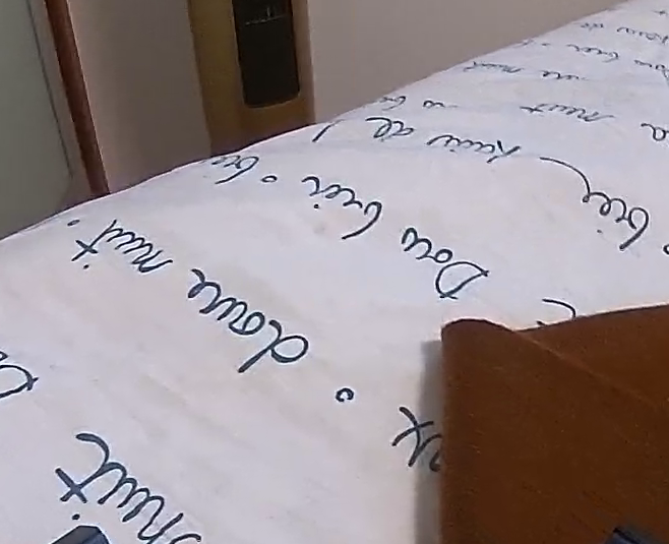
nearest to cam (the spot at pixel x=591, y=491|the spot at pixel x=166, y=221): spot at pixel x=591, y=491
the spot at pixel x=135, y=477 depth (centimetres): 19
the spot at pixel x=503, y=136 range from camera (centimetres): 32
